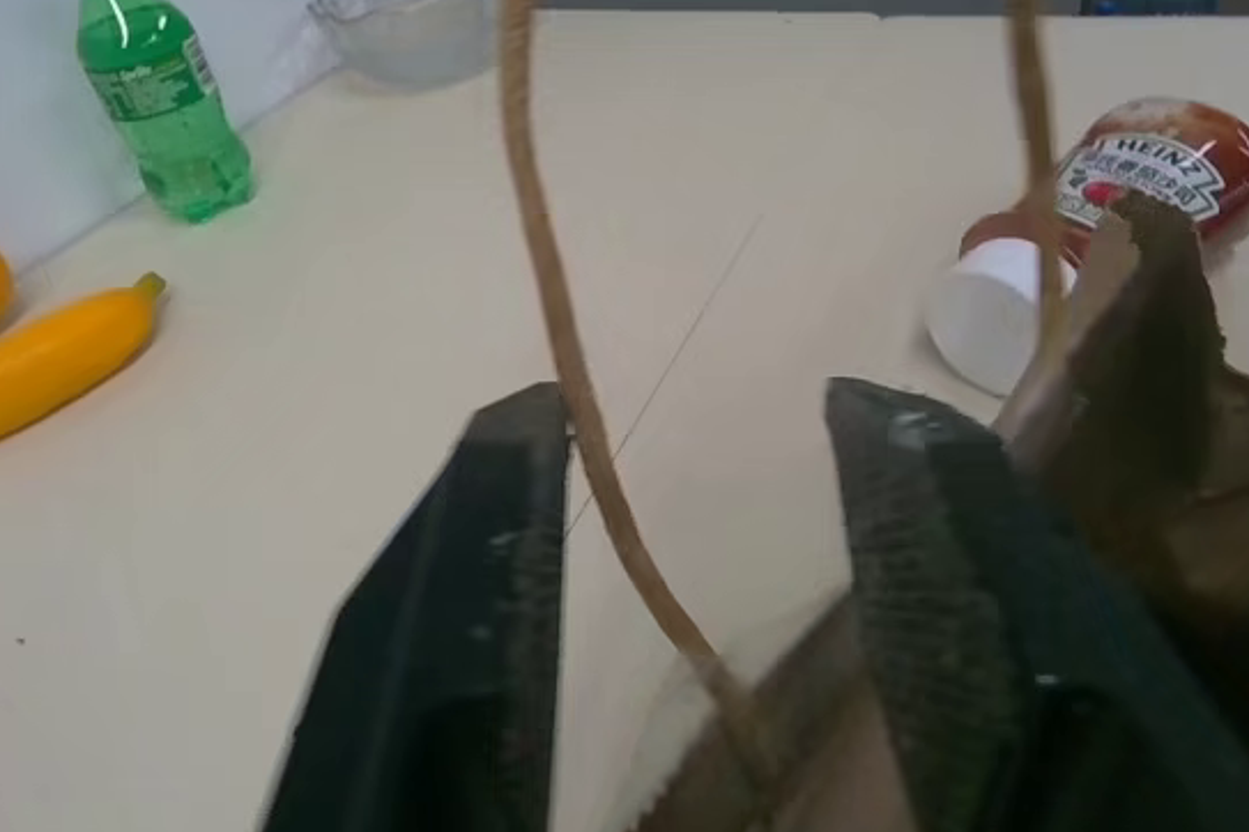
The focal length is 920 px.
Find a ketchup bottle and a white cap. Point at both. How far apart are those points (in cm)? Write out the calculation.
Ketchup bottle: at (1185, 152), depth ~ 32.1 cm
White cap: at (985, 299), depth ~ 31.0 cm
Gap across the image ~ 9.3 cm
Depth gap = 32.1 - 31.0 = 1.1 cm
Distance = sqrt(gap across the image**2 + depth gap**2) = sqrt(9.3**2 + 1.1**2) = 9.4 cm
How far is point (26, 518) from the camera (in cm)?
35.4
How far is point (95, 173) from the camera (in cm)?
54.7
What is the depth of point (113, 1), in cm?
46.8
